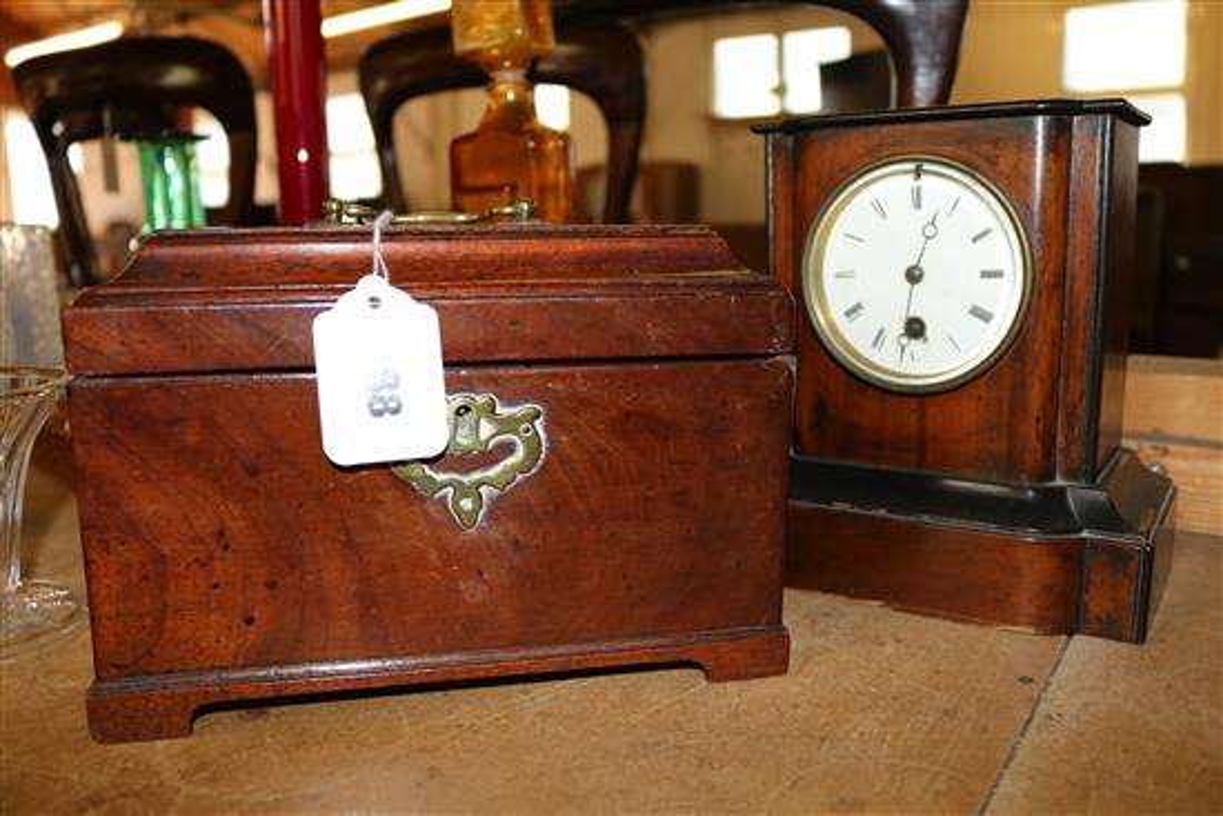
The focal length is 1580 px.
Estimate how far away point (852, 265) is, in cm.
64.9
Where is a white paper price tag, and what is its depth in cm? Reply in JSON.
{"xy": [379, 376], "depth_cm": 51.3}
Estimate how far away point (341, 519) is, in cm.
53.2
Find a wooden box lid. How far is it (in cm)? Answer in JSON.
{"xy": [439, 272], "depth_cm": 53.3}
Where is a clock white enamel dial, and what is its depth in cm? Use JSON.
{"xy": [917, 274], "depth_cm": 63.4}
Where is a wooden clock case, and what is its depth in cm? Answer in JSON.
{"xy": [1006, 430], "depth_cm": 62.2}
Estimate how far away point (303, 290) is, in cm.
51.9
